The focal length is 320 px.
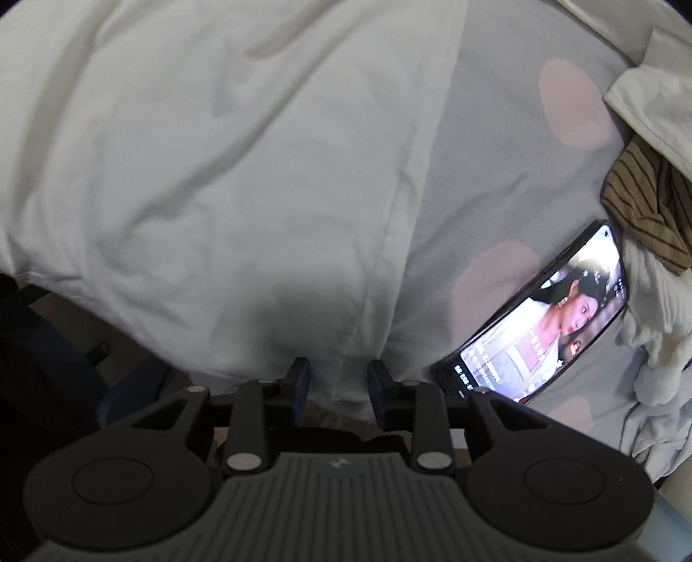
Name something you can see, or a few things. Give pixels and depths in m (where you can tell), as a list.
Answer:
- brown striped garment (639, 202)
- lit phone (545, 320): 0.174 m

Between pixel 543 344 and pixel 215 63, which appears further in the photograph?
pixel 543 344

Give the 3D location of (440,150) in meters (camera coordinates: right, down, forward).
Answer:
(0.048, -0.072, 0.146)

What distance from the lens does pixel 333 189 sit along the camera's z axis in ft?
0.454

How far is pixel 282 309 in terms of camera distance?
15.0 centimetres

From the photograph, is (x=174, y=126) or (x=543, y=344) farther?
(x=543, y=344)

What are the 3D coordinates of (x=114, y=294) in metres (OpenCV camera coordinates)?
(-0.118, -0.001, 0.138)

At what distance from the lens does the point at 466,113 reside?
0.469 ft

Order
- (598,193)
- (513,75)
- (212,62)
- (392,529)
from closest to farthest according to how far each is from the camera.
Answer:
(392,529)
(212,62)
(513,75)
(598,193)

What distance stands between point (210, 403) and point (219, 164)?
10.2 cm

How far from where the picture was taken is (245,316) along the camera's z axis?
14.9cm

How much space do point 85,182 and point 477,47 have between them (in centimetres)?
21.9

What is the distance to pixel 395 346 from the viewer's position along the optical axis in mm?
170

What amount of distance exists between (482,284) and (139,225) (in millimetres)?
175

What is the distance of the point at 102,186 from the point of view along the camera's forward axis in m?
0.121

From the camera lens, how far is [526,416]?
74 mm

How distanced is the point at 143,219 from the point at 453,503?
0.158 meters

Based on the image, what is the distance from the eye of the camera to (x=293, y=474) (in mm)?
54
